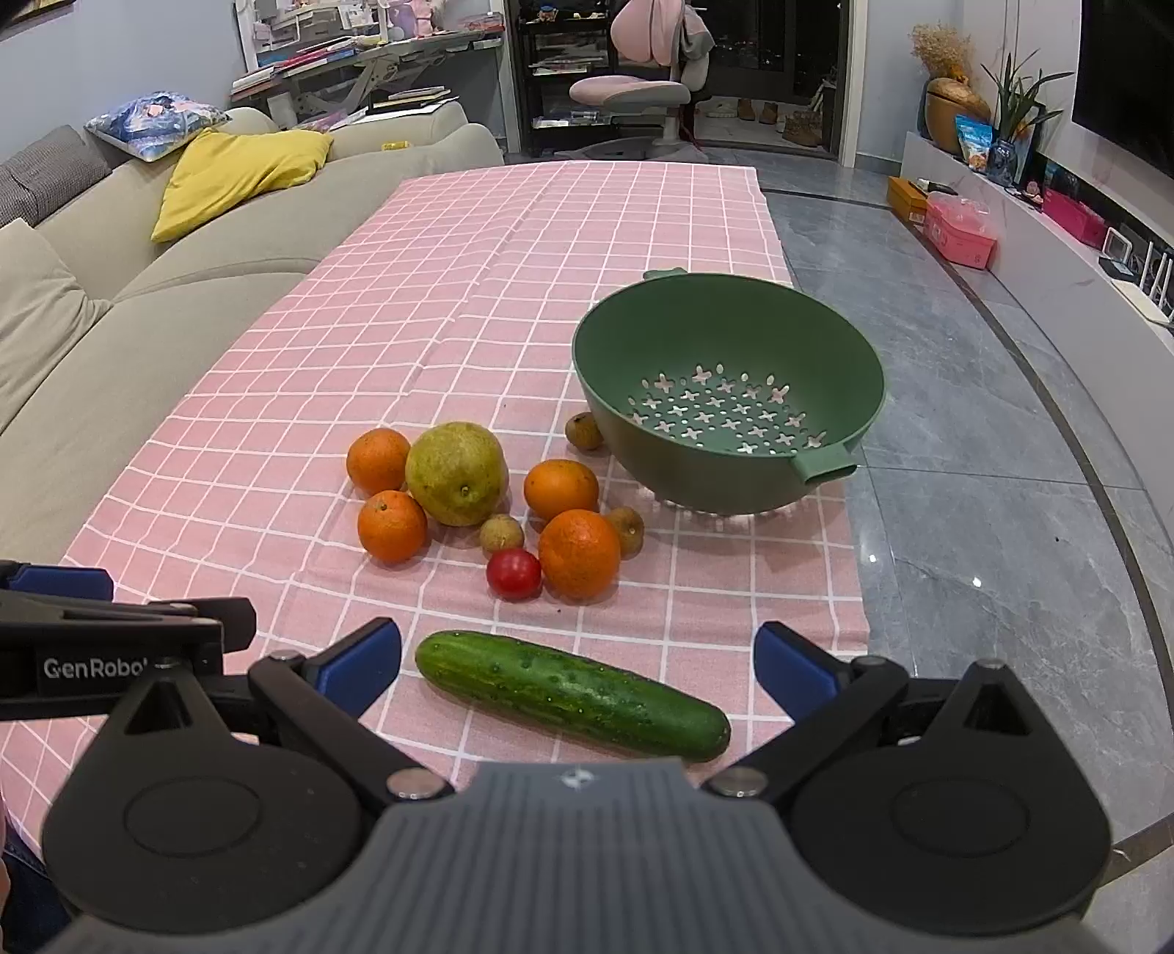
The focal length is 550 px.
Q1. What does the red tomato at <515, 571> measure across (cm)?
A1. 3.1 cm

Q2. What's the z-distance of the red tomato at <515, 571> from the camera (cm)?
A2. 29.7 cm

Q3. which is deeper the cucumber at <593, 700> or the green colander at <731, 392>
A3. the green colander

